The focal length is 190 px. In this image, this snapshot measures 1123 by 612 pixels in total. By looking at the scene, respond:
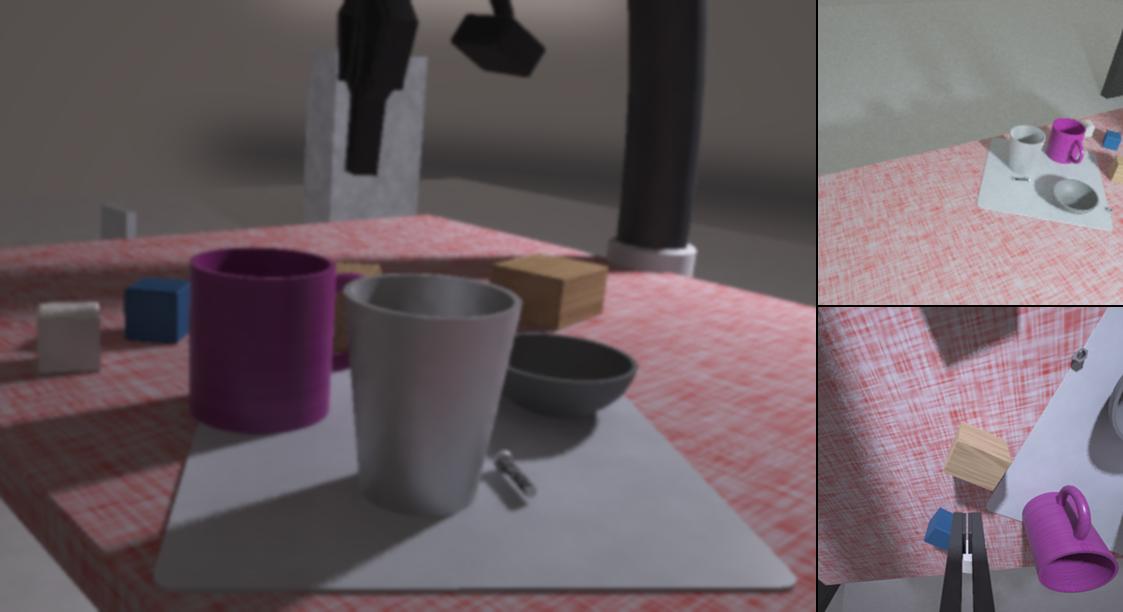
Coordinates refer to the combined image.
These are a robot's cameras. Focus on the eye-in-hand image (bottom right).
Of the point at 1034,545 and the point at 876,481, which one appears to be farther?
the point at 876,481

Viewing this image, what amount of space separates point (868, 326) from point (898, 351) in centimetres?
2.9

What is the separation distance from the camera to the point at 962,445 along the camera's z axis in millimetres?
157

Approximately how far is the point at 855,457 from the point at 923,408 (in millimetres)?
107

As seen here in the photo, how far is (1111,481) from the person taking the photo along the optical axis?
0.741ft

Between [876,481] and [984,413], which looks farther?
[876,481]

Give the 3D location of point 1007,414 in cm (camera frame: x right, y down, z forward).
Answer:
(3.7, -4.5, 19.1)

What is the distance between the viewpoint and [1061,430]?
0.195m

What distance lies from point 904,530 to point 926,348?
0.249 meters

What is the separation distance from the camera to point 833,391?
0.184 meters

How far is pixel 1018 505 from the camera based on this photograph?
0.250 metres

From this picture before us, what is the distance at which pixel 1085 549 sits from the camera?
6.66 inches

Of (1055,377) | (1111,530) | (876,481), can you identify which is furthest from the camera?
(1111,530)

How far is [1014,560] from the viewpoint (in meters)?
0.315

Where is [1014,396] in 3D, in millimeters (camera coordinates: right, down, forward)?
(42, -61, 181)

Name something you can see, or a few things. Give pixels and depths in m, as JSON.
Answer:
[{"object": "mug", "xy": [1063, 539], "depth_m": 0.182}, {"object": "block", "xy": [977, 457], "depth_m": 0.162}, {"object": "cube", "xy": [939, 529], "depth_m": 0.230}, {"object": "nut", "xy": [1083, 356], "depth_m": 0.159}]

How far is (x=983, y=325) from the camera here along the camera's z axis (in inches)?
6.05

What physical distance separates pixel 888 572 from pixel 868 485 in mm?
205
